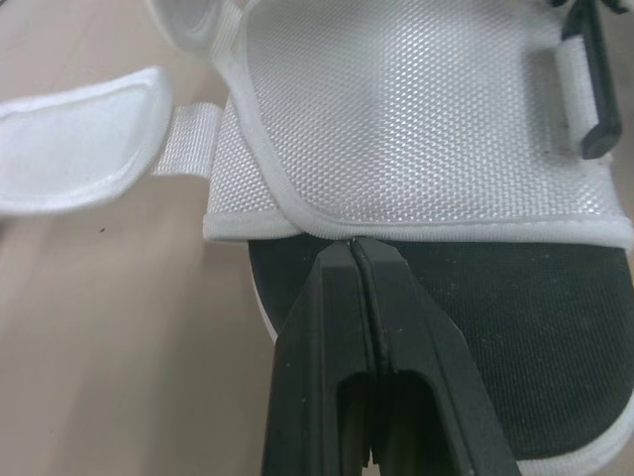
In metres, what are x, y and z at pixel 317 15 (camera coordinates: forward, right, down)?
(0.121, -0.001, -0.070)

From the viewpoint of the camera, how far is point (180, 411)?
116 millimetres

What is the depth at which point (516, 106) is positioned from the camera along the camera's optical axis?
0.315 ft

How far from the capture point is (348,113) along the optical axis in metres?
0.11

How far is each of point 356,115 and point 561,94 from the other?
0.169 ft

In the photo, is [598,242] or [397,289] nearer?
[397,289]

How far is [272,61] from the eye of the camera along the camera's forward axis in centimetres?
12.2

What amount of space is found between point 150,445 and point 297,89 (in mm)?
115

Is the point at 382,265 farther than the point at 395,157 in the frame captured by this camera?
No

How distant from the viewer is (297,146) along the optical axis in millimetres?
112

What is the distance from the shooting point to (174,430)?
11.3cm

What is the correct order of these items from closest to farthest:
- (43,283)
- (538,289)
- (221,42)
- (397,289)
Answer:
(397,289) → (538,289) → (221,42) → (43,283)

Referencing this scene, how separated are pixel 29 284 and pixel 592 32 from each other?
0.22 meters

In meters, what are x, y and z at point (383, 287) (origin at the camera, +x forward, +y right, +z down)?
(0.068, 0.011, 0.009)

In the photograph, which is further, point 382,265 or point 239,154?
point 239,154

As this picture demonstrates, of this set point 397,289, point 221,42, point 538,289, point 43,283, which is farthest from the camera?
point 43,283

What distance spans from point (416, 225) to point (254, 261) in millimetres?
48

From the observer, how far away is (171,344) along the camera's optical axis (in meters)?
0.13

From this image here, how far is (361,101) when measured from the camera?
0.366ft

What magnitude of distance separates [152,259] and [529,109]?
13.6cm

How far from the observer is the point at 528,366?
85 mm

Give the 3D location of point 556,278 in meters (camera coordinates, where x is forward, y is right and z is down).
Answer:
(0.092, 0.057, 0.010)
